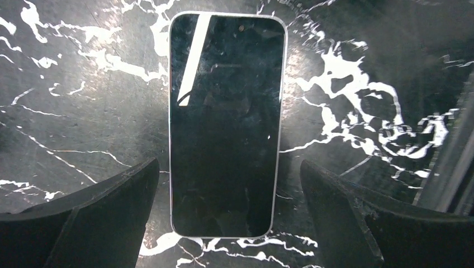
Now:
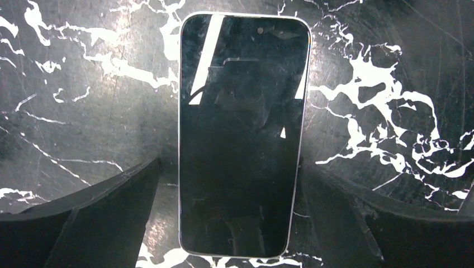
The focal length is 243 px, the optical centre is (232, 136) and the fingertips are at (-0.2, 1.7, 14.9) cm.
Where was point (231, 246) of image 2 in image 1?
[220, 228]
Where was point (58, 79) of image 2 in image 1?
[54, 74]
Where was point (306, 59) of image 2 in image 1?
[283, 54]
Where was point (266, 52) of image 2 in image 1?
[247, 48]
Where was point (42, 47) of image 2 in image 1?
[39, 44]
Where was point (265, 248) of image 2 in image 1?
[252, 230]
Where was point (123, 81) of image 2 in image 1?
[117, 75]
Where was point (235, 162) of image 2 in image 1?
[221, 149]
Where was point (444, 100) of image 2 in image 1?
[404, 90]
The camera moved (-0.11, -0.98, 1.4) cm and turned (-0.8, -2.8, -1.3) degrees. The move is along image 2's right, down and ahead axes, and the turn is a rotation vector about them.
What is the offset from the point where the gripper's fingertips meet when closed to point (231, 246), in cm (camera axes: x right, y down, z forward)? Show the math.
Same point in image 1: (220, 228)
Lens distortion: small
Without the rotation = (220, 228) rotated by (0.8, 2.8, 1.3) degrees = (230, 224)
Disparity in y = 224 - 246 = -22 px
Pixels from centre = 224 - 136 = 88 px
Depth = (focal length · move down - pixels from centre · move ahead) / disparity = (243 · (-0.98) - 88 · 1.4) / (-22) = (-238.14 - 123.2) / (-22) = -361.34 / (-22) = 16.4 cm
Right of the camera = (x - centre x) · depth / focal length = (231 - 232) · 16.4 / 243 = -0.1 cm
Down from the camera = (y - centre y) · depth / focal length = (246 - 136) · 16.4 / 243 = 7.4 cm
From the fingertips = (right, down, depth) - fingertips = (-0.1, 7.4, 16.4) - (-0.2, 1.7, 14.9) = (0.1, 5.7, 1.5) cm
Would the fingertips close on that exact spot? no
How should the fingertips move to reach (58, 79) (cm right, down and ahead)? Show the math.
Same point in image 1: (54, 74)
Lens distortion: small
Without the rotation = (54, 74) rotated by (0.8, 2.8, 1.3) degrees = (72, 69)
Disparity in x = 72 - 58 = 14 px
Pixels from centre = 72 - 232 = -160 px
Depth = (focal length · move right - pixels from centre · move ahead) / disparity = (243 · (-0.11) - (-160) · 1.4) / 14 = (-26.73 - (-224)) / 14 = 197.27 / 14 = 14.1 cm
Right of the camera = (x - centre x) · depth / focal length = (58 - 232) · 14.1 / 243 = -10.1 cm
Down from the camera = (y - centre y) · depth / focal length = (79 - 136) · 14.1 / 243 = -3.3 cm
From the fingertips = (right, down, depth) - fingertips = (-10.1, -3.3, 14.1) - (-0.2, 1.7, 14.9) = (-9.9, -5.0, -0.8) cm
Would the fingertips close on that exact spot? no
